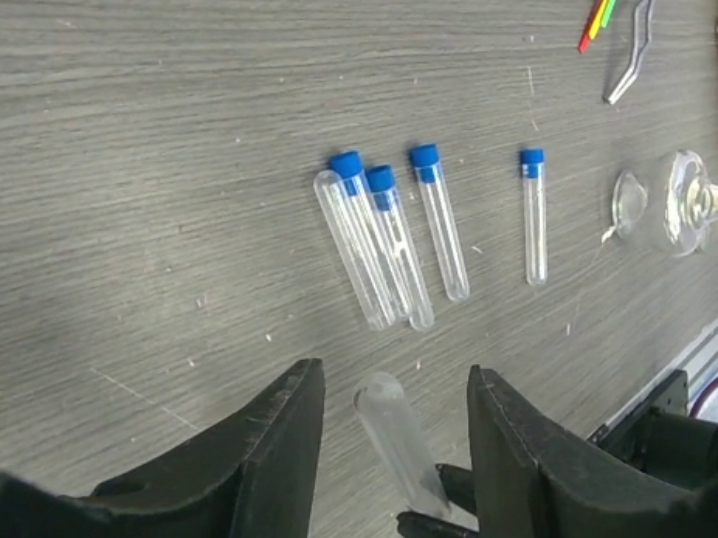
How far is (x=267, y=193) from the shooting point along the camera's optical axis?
0.811 feet

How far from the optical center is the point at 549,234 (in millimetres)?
397

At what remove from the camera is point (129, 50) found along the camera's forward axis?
209 millimetres

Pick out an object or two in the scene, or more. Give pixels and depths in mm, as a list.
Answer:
- table (138, 117): 212 mm
- flask (697, 202): 423 mm

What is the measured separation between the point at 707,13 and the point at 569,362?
393mm

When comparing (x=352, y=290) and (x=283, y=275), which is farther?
(x=352, y=290)

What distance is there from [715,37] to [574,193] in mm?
323

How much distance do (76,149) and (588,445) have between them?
0.178 metres

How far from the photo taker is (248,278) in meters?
0.243

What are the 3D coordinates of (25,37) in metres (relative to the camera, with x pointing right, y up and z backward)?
(-0.098, 0.068, -0.189)

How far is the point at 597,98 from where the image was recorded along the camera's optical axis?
0.431 meters

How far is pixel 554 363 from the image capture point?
0.410m

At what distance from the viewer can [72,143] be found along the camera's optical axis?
0.198m

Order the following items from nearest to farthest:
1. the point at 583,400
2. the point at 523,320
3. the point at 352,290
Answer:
the point at 352,290 < the point at 523,320 < the point at 583,400

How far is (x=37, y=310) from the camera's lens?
19.3cm

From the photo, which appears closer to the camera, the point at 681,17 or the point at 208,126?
the point at 208,126

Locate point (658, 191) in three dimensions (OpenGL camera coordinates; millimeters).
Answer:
(221, 58, -437)

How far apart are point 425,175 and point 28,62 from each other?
17.3 centimetres
